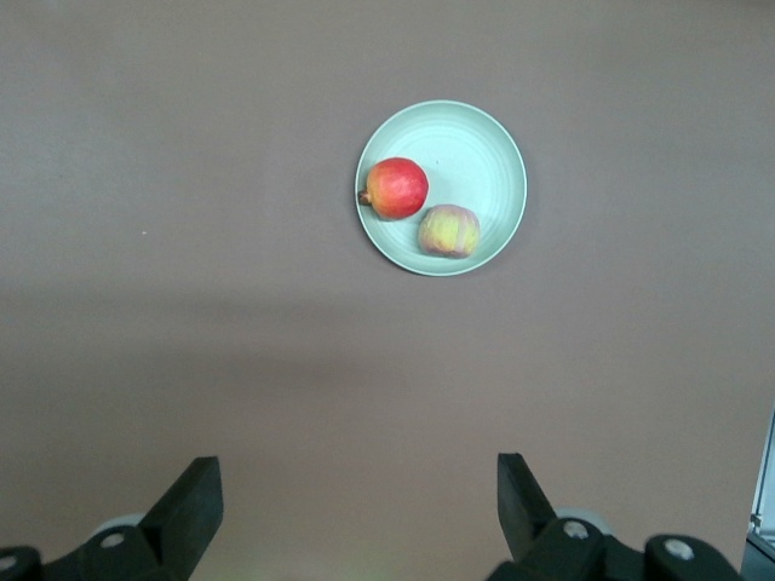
1. Please state which is smaller in reality, the green plate @ [469, 157] or the red fruit @ [396, 182].
red fruit
2. How should the green plate @ [469, 157] be displaced, using the camera's left/right, up/down and forward/back directions, so that it sits where the red fruit @ [396, 182] is? Answer in cm.
left: 9.7, down: 4.7, back: 6.1
